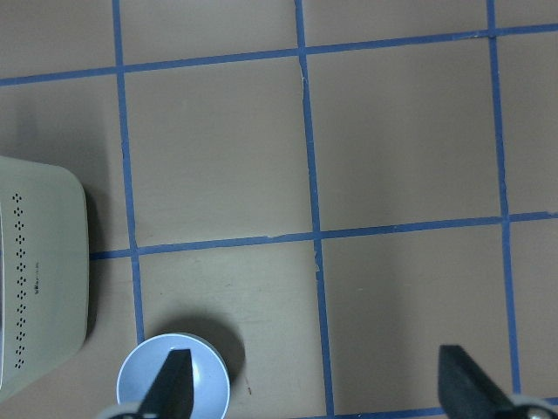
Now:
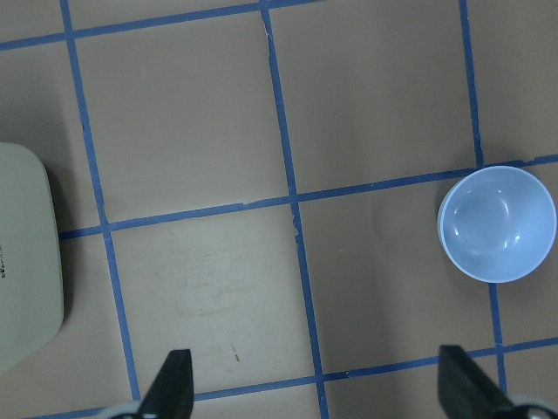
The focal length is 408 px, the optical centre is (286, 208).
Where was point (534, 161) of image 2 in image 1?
out of view
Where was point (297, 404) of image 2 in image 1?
out of view
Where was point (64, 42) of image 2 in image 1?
[114, 75]
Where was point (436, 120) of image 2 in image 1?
[462, 167]
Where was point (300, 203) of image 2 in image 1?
[323, 240]
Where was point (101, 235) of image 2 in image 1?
[129, 258]
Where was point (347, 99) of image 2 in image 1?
[375, 143]
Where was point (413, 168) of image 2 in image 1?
[437, 213]
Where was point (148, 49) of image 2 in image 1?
[190, 86]
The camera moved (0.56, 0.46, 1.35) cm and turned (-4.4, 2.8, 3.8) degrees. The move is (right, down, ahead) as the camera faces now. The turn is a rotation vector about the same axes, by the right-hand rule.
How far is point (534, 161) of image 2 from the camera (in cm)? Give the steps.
In image 1: out of view, so can't triangulate
Depth by eye ≈ 51.7 cm
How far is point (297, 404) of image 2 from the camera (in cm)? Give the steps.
In image 1: out of view, so can't triangulate
Depth by eye ≈ 55.3 cm
